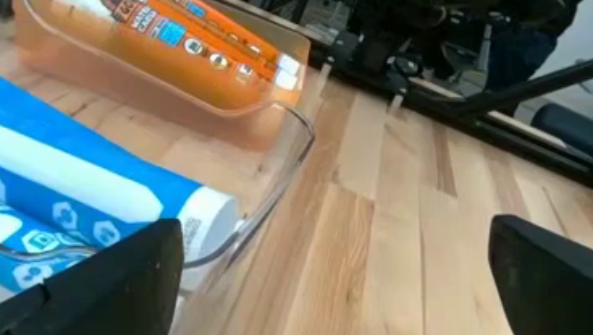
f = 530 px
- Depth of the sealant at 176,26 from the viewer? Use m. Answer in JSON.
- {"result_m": 0.465}
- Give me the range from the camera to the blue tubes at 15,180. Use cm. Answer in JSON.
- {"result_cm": 24.2}
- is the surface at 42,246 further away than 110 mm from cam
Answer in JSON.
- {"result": true}
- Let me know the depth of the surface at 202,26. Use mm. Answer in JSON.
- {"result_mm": 504}
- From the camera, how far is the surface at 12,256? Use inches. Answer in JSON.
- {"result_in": 8.6}
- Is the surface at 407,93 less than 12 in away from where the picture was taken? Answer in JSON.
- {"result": false}
